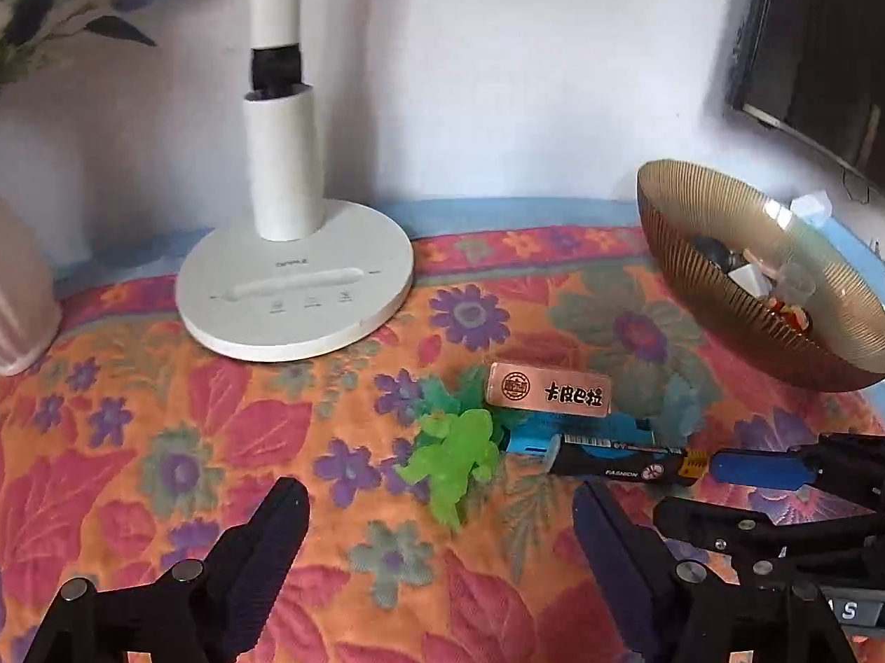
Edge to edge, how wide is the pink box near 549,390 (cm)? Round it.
Approx. 2cm.
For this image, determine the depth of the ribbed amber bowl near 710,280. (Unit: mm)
Approx. 207mm.
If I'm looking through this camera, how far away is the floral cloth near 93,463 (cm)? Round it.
Approx. 16cm.
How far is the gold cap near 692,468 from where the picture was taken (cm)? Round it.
Approx. 18cm.
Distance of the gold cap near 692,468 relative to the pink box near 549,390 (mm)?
Approx. 83mm.
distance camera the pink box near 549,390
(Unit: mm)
Approx. 181mm.
